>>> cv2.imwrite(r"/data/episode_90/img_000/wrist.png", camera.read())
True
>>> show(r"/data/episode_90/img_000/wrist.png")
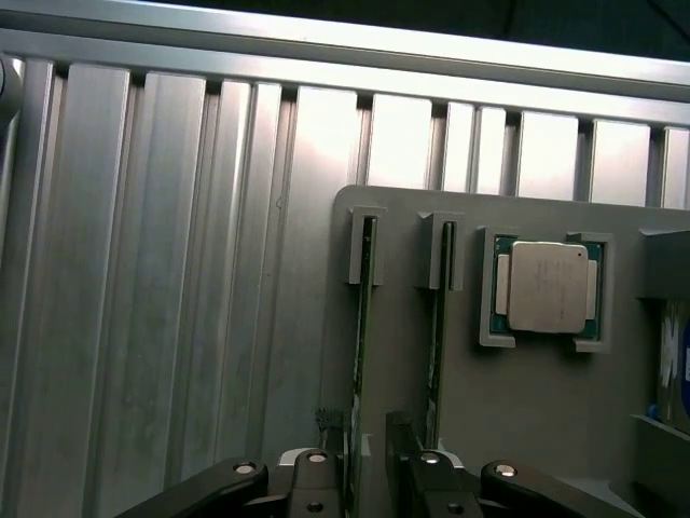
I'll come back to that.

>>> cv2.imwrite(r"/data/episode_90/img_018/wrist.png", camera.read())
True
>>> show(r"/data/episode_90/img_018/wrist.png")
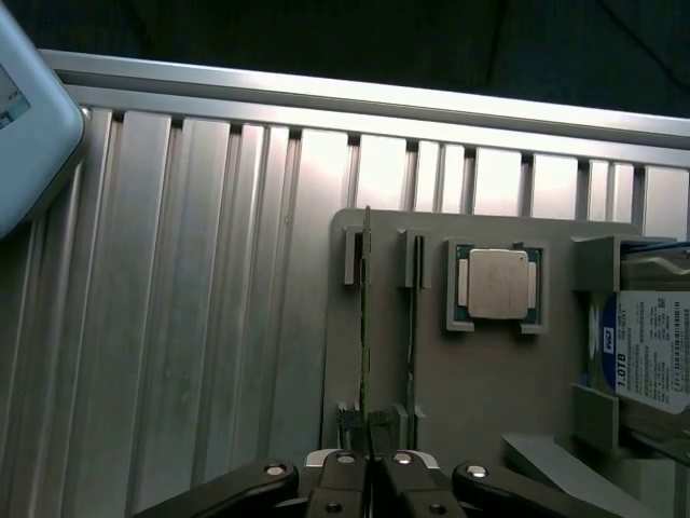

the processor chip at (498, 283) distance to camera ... 26 centimetres
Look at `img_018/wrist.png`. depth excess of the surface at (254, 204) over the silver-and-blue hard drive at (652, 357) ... 7 centimetres
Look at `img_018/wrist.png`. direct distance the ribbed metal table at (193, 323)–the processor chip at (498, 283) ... 20 centimetres
